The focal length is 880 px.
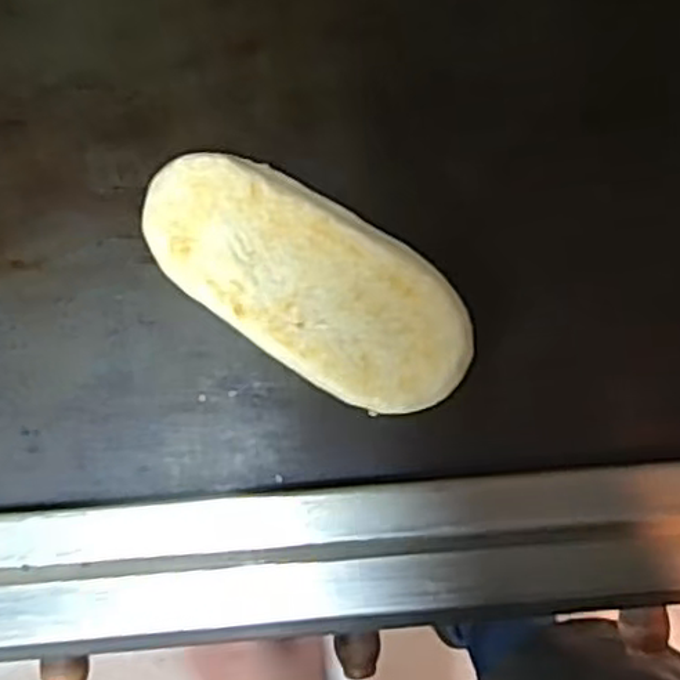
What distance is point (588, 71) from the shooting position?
0.366m

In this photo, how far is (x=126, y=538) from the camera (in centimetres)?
37.8

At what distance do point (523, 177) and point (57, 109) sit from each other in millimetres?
202

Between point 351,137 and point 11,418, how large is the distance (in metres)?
0.189

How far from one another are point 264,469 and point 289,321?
0.223 ft

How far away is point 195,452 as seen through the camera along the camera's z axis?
376 millimetres

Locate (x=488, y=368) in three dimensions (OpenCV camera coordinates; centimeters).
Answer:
(6.3, 1.2, 38.0)

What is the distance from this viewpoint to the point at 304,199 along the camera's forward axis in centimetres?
35.4

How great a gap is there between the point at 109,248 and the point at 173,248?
0.130 ft

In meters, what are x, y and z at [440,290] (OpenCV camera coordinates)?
(0.040, -0.020, 0.353)

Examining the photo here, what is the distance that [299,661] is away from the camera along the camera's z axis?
534mm

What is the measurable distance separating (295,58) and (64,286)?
0.460 feet

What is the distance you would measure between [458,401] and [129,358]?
14.2 cm

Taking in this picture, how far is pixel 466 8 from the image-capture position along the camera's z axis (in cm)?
37.5

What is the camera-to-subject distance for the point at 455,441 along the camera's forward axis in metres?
0.381

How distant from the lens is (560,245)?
376 millimetres

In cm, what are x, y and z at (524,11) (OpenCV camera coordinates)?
(7.8, -14.0, 37.1)

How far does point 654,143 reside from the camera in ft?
1.203
